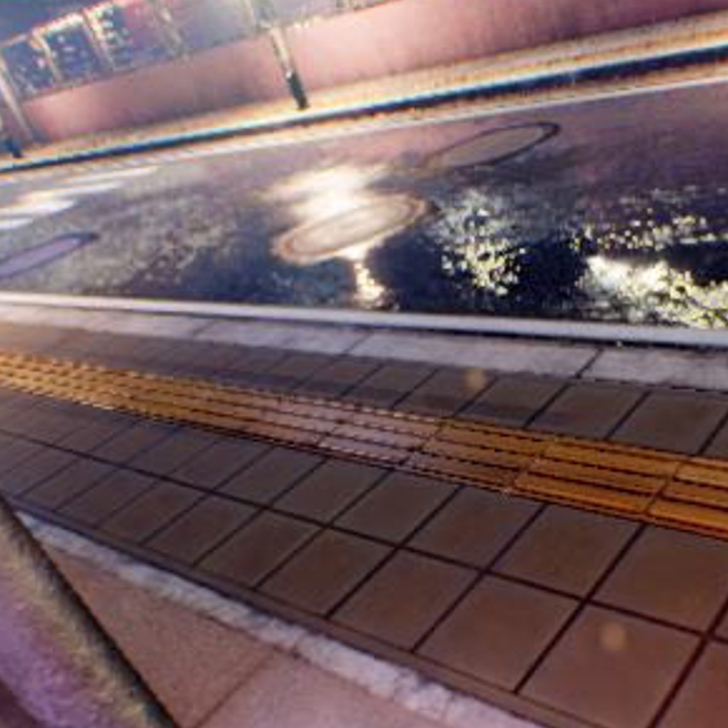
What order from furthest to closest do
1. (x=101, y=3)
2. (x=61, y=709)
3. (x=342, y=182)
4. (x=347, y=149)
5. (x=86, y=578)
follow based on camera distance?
(x=101, y=3) > (x=347, y=149) > (x=342, y=182) > (x=86, y=578) > (x=61, y=709)

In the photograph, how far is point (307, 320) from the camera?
5449mm

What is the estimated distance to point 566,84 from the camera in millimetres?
9801

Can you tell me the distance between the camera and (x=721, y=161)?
5592mm

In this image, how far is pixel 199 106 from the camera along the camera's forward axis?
18.6 meters

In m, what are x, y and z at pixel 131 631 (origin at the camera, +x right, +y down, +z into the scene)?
(-0.70, 0.84, 2.60)

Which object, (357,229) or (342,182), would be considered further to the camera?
(342,182)

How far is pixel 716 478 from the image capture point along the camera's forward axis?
2.19m

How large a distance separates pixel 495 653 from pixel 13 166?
70.6 feet

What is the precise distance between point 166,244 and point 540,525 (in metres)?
7.32

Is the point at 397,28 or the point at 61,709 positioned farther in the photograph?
the point at 397,28

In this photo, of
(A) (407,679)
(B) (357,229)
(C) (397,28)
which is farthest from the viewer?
(C) (397,28)

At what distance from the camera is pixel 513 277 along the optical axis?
490 cm

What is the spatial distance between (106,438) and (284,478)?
1.34 meters

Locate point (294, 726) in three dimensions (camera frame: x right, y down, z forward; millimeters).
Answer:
(-170, 902, 1961)

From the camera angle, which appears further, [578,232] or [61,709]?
[578,232]

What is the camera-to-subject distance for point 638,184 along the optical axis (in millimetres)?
5746

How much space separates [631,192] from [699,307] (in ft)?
7.14

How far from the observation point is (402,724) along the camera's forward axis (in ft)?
6.00

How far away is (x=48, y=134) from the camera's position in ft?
77.6

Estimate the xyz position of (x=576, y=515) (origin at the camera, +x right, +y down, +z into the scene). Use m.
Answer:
(0.63, 0.45, 2.29)

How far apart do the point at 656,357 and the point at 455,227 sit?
3462 mm

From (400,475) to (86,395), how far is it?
8.27 ft
